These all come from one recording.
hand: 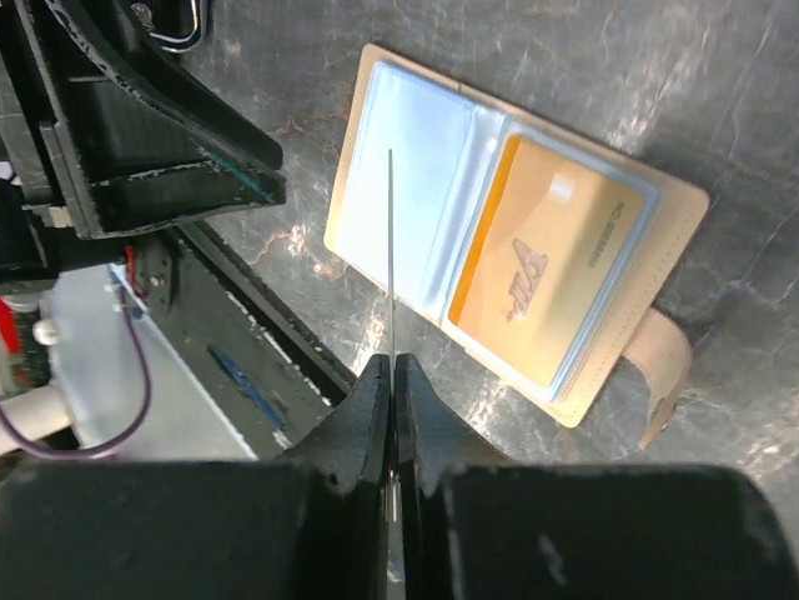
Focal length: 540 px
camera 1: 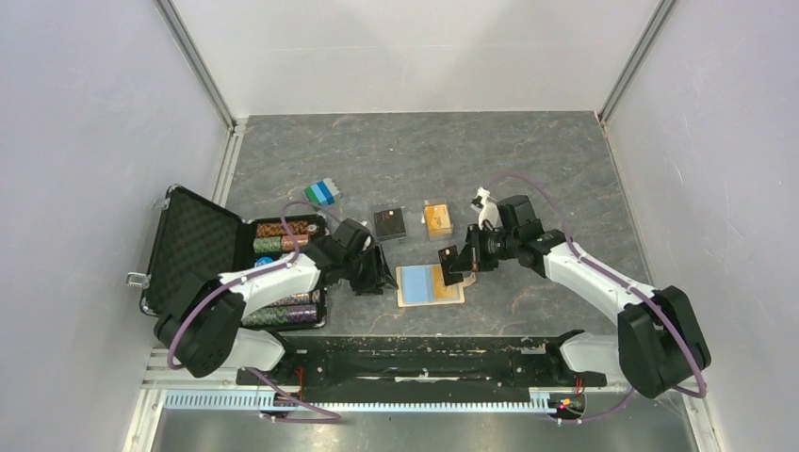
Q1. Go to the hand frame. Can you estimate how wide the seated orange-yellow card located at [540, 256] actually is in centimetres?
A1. 5.3 centimeters.

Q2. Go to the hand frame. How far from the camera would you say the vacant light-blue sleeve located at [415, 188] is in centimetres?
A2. 23.6 centimeters.

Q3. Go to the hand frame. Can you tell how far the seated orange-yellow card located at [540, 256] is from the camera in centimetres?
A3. 20.1 centimeters.

